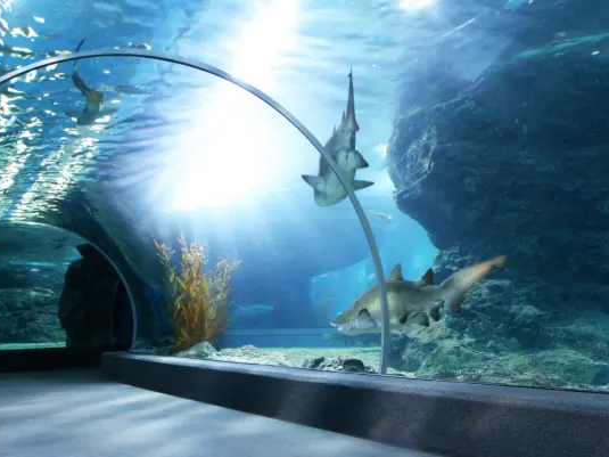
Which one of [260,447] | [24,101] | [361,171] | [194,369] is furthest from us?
[361,171]

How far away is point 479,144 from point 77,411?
12.7 m

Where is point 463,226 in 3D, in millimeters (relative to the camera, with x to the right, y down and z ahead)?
(4465, -64, 14416)

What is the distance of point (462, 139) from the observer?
14.5 m

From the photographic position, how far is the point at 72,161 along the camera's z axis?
8.45 m

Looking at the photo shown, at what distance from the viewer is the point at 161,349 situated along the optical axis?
8.91 meters

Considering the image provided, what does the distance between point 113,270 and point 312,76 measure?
21.4 ft

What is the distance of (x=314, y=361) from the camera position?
665 cm

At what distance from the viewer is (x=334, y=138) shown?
21.0 ft

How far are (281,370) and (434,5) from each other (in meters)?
10.4

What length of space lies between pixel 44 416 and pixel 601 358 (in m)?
10.9

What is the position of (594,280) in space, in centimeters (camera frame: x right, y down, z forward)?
(707, 128, 1258)

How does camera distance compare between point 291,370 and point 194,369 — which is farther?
point 194,369

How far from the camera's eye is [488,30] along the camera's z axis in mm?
13674

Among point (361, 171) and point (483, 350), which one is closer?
point (483, 350)

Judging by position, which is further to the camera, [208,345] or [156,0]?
[208,345]

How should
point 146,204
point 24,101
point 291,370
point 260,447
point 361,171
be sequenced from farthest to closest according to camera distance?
1. point 361,171
2. point 146,204
3. point 24,101
4. point 291,370
5. point 260,447

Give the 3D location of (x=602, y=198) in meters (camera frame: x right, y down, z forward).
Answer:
(7.61, -0.76, 13.19)

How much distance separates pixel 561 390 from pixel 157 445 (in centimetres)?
229

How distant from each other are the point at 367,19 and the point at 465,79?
6.17 metres

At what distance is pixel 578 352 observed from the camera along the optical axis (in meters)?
11.3

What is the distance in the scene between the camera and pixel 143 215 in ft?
32.9

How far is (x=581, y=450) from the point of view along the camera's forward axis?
6.84 feet
